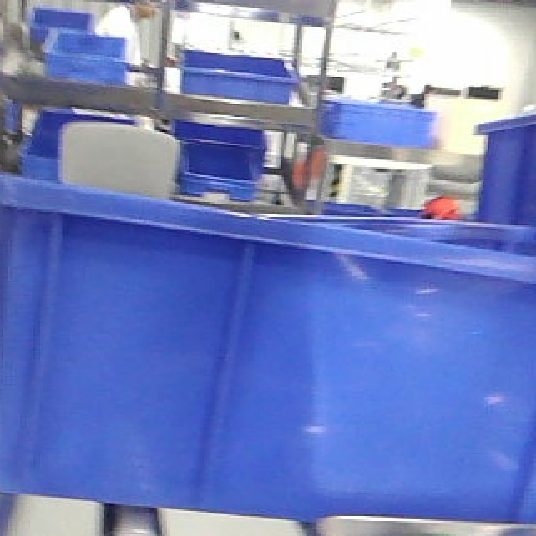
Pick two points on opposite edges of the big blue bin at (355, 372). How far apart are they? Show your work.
Actual span ≈ 16.6 cm
Opposite edges: (335, 511), (376, 233)
Apparent span = √((376 − 335)² + (511 − 233)²) = 281 px
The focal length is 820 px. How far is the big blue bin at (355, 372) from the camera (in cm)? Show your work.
Distance from the camera = focal length × actual span ÷ apparent span = 820 × 16.6 ÷ 281 = 48.4 cm
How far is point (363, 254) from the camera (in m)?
0.452
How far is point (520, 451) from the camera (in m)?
0.498
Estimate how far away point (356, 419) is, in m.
0.481
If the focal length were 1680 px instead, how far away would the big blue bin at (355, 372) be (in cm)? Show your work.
Distance from the camera = focal length × actual span ÷ apparent span = 1680 × 16.6 ÷ 281 = 99.2 cm
